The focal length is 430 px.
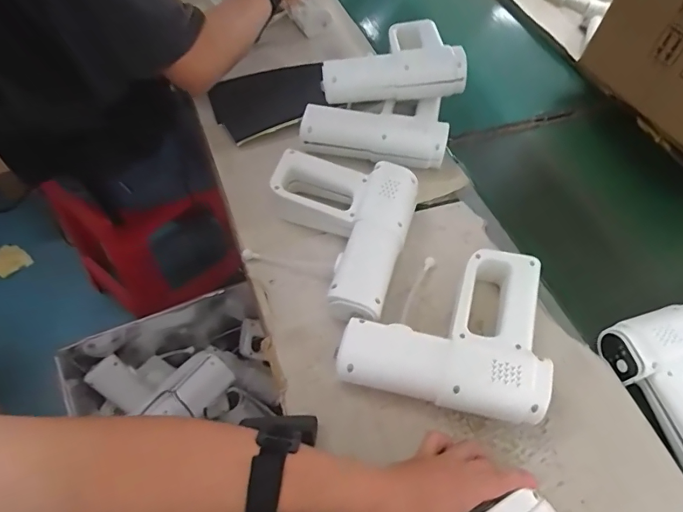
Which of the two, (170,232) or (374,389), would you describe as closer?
(374,389)

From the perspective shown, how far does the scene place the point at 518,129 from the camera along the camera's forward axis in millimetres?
747

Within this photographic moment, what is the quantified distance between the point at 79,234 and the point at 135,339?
362 millimetres

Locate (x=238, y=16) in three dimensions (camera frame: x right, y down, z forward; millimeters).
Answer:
(-155, -366, 676)

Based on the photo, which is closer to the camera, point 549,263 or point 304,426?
point 304,426

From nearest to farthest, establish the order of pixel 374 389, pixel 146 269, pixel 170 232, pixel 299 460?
1. pixel 299 460
2. pixel 374 389
3. pixel 146 269
4. pixel 170 232

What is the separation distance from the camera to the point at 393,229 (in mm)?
515

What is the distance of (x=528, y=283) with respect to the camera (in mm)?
470

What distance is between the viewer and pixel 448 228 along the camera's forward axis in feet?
1.915

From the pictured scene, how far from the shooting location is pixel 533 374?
40.3 cm

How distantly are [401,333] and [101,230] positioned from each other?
0.886m

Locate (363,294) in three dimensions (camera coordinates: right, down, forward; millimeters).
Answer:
(25, 42, 471)

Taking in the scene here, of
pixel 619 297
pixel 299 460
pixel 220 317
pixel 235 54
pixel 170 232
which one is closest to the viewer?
pixel 299 460

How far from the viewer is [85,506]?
0.312 m

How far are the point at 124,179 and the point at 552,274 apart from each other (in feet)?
2.672

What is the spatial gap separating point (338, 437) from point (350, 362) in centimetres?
7.5

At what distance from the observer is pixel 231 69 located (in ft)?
2.273

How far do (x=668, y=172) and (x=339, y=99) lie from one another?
1.826 feet

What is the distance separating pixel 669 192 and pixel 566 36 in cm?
52.9

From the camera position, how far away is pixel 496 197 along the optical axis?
0.767 metres

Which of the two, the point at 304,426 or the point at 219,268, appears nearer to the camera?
the point at 304,426

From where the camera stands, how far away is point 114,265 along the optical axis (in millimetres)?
1161

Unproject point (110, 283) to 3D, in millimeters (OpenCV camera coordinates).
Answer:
(-619, 74, 1223)
